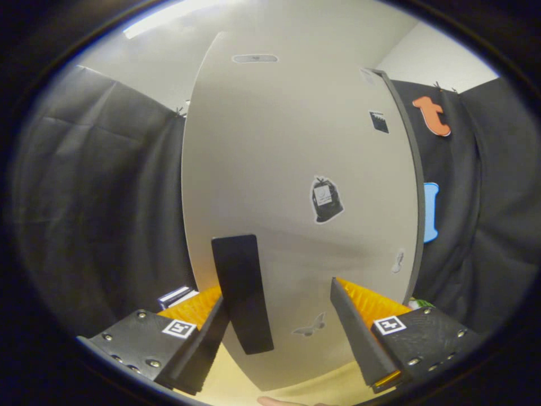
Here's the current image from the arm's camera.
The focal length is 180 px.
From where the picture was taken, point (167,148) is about 87.1 cm away.
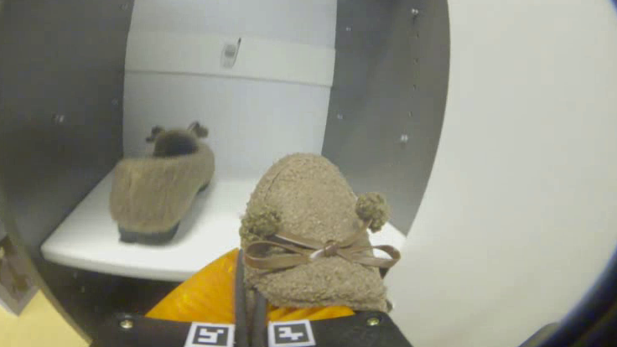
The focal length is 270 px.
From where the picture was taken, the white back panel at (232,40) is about 35.7 cm away.
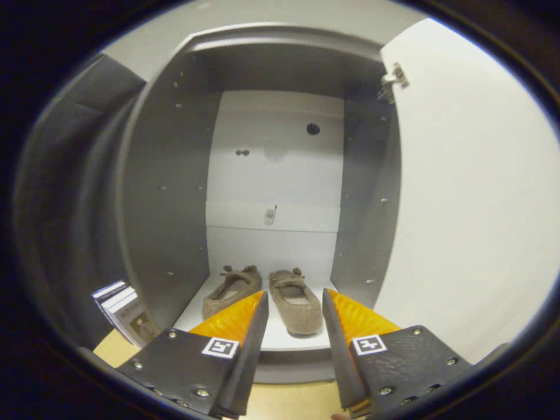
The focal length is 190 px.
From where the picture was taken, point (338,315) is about 9.7 cm away.
